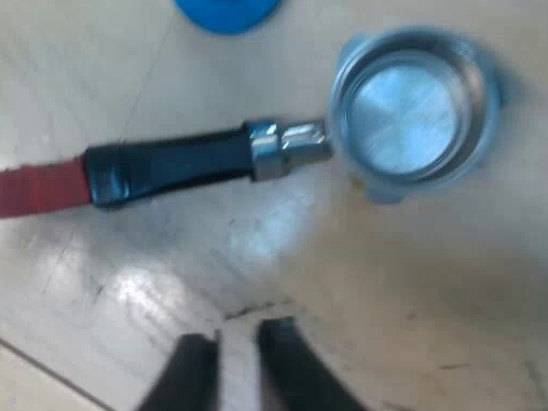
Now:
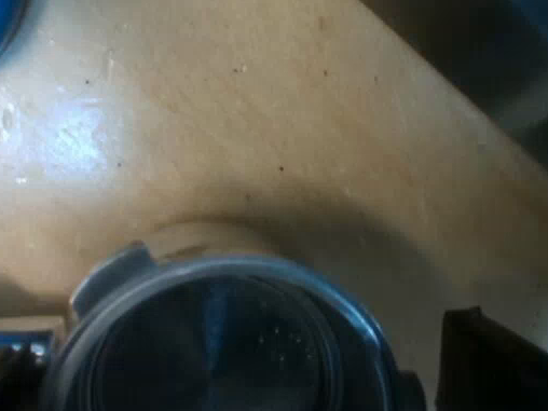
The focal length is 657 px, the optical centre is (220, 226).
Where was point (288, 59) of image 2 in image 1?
out of view
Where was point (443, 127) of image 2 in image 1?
out of view
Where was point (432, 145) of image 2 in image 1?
[492, 1]
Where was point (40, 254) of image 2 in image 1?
[307, 96]
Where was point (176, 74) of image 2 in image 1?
out of view
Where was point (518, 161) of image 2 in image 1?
out of view
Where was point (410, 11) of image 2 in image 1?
out of view
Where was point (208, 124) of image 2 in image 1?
[377, 17]
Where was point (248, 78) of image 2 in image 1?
out of view
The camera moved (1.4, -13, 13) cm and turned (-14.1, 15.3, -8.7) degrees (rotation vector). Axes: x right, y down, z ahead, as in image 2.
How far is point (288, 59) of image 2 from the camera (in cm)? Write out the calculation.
Same point in image 1: out of view, so can't triangulate
Depth ≈ 12.8 cm
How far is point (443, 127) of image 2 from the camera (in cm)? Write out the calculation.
Same point in image 1: out of view, so can't triangulate
Depth ≈ 13.4 cm
